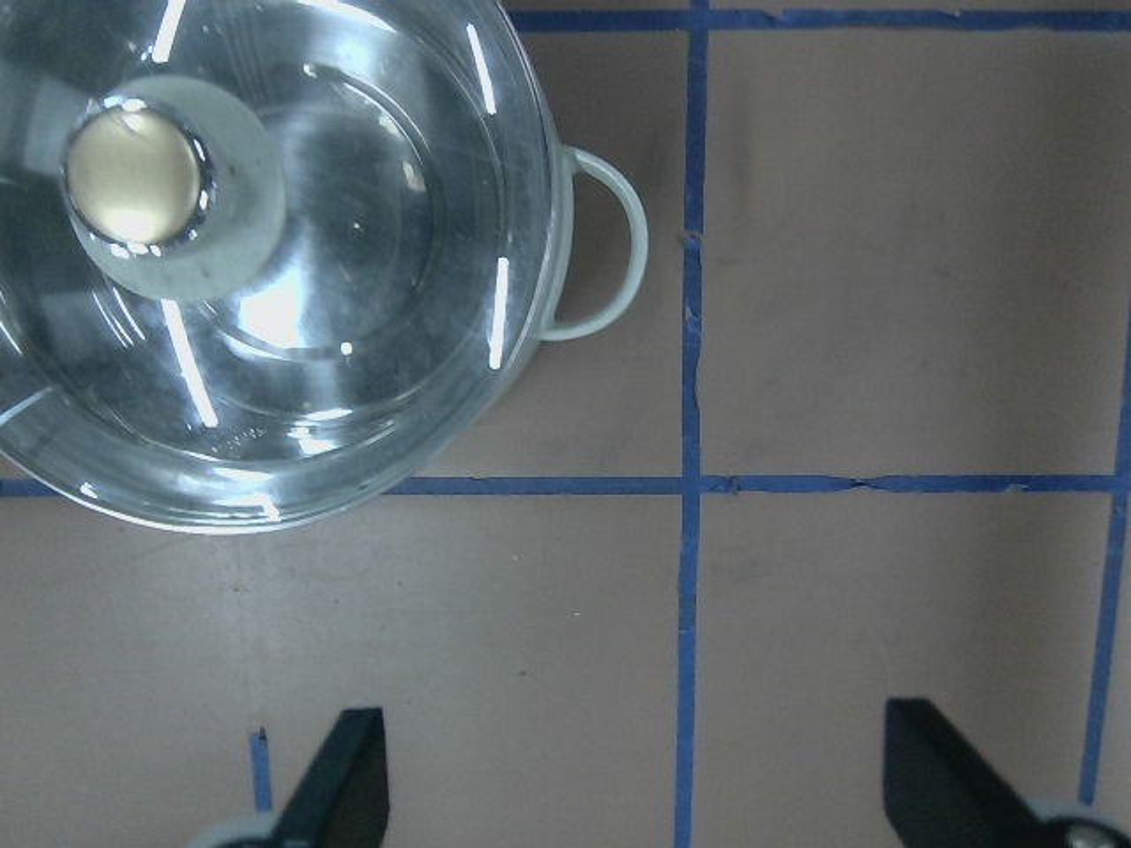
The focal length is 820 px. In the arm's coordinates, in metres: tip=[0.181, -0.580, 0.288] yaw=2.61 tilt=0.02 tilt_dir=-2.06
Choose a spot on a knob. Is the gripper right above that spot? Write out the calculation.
Knob: pixel (133, 166)
Where the gripper would land: (593, 479)
Gap right in the image ≈ -0.131 m
Gap up in the image ≈ 0.127 m
Image right, in the arm's axes = (cos(yaw), sin(yaw)) = (cos(2.61), sin(2.61)) = (-0.862, 0.507)
Image up, in the arm's axes = (-sin(yaw), cos(yaw)) = (-0.507, -0.862)
Move = gap right × image right + gap up × image up = -0.131 × (-0.862, 0.507) + 0.127 × (-0.507, -0.862) = (0.049, -0.176) m
Goal = tip + move = (0.181, -0.580) + (0.049, -0.176) = (0.230, -0.756) m
Distance to move = √(0.049² + (-0.176)²) = 0.183 m
Lined up (within 0.02 m)? 0.183 ≥ 0.02, so no
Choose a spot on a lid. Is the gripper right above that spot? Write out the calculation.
Lid: pixel (352, 299)
Where the gripper would land: (593, 479)
Gap right in the image ≈ -0.111 m
Gap up in the image ≈ 0.097 m
Image right, in the arm's axes = (cos(yaw), sin(yaw)) = (cos(2.61), sin(2.61)) = (-0.862, 0.507)
Image up, in the arm's axes = (-sin(yaw), cos(yaw)) = (-0.507, -0.862)
Move = gap right × image right + gap up × image up = -0.111 × (-0.862, 0.507) + 0.097 × (-0.507, -0.862) = (0.047, -0.140) m
Goal = tip + move = (0.181, -0.580) + (0.047, -0.140) = (0.228, -0.720) m
Distance to move = √(0.047² + (-0.140)²) = 0.148 m
Lined up (within 0.02 m)? 0.148 ≥ 0.02, so no
